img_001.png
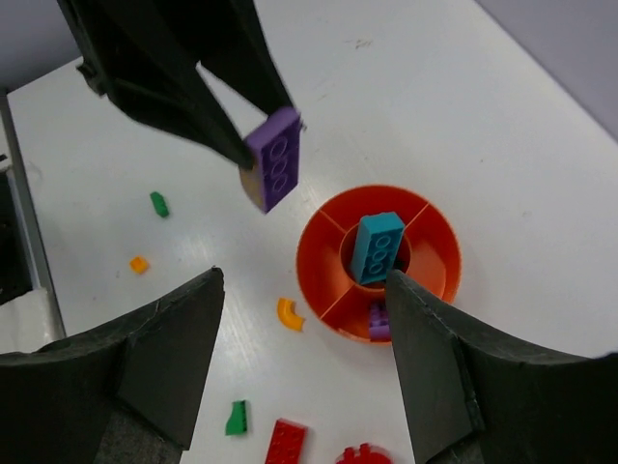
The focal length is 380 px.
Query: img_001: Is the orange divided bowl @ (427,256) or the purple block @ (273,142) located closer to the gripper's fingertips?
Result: purple block
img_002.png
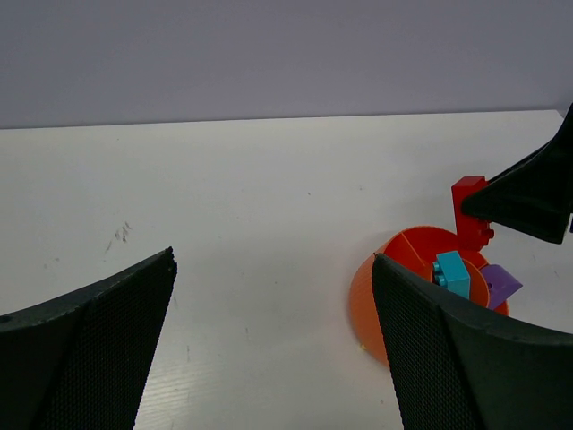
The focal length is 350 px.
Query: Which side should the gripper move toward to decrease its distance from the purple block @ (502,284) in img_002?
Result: right
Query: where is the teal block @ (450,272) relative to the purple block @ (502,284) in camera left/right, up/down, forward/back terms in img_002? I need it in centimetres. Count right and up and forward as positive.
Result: -7.1, 1.8, -4.0
